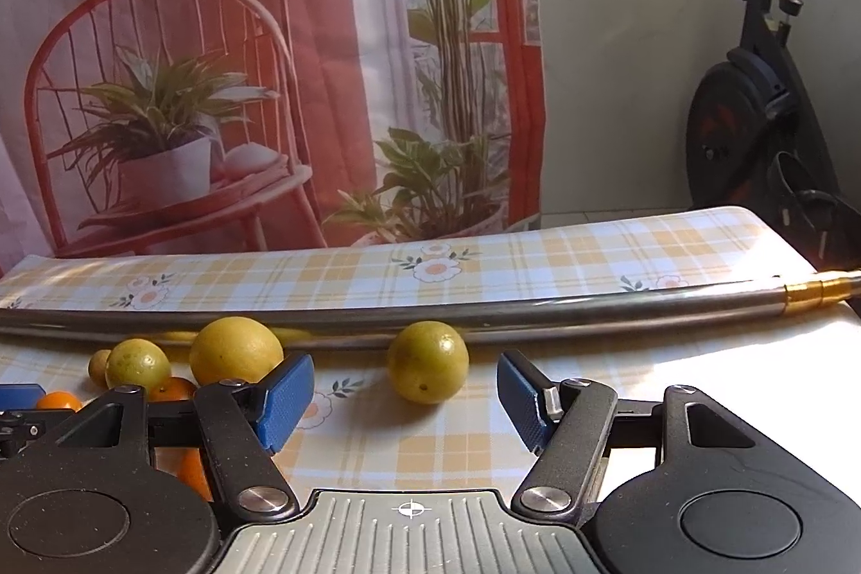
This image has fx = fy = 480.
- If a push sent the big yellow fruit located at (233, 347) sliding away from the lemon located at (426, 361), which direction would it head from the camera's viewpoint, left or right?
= left
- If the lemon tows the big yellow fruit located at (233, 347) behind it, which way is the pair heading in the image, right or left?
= right
